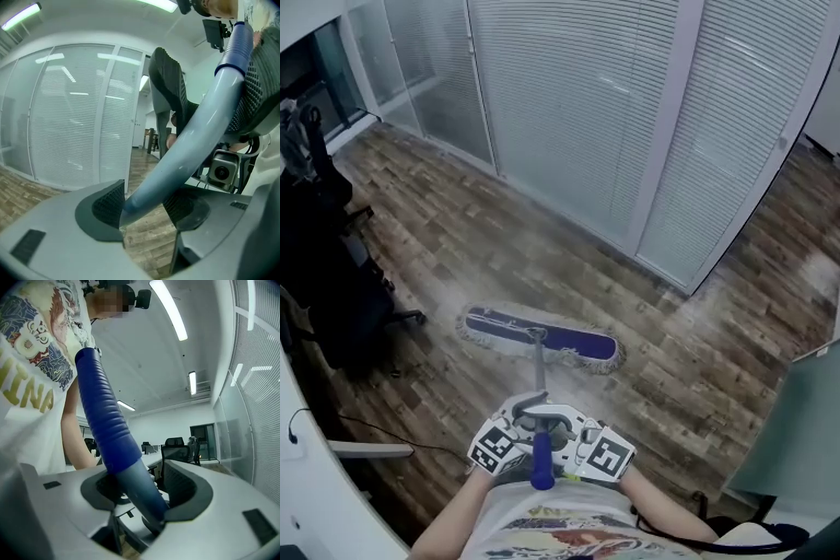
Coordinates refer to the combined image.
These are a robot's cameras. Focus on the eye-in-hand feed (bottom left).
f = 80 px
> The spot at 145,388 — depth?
Estimated at 13.0 feet.
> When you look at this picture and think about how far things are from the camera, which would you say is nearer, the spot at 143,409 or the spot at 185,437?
The spot at 185,437 is in front.
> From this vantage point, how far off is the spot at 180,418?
That's 13.9 feet.
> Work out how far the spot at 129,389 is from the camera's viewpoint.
About 13.4 feet from the camera.
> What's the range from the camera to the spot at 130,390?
Roughly 13.6 feet.
